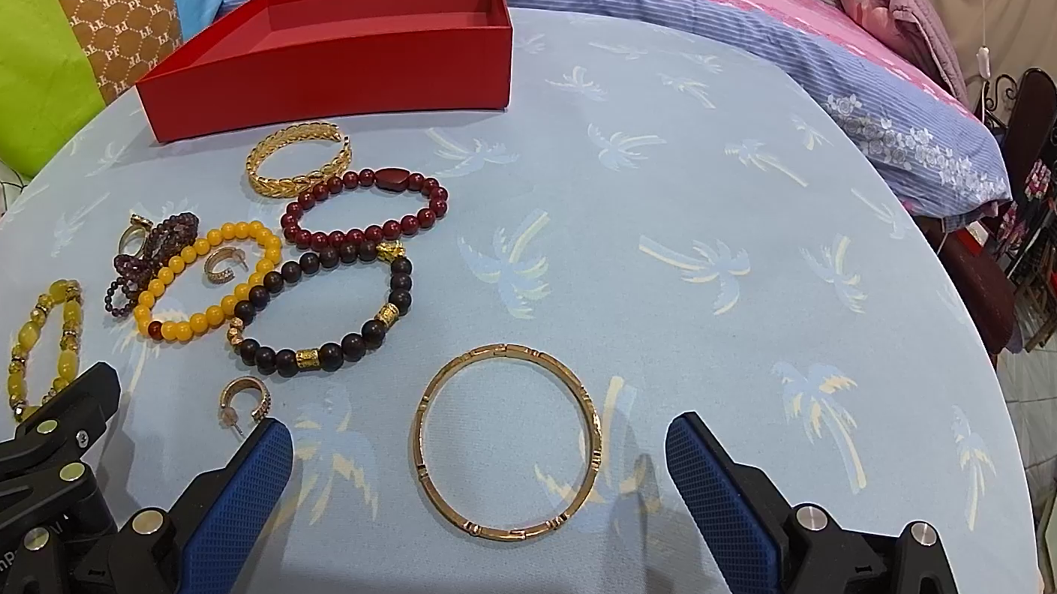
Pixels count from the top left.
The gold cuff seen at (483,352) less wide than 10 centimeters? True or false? True.
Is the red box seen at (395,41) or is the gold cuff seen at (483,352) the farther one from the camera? The red box.
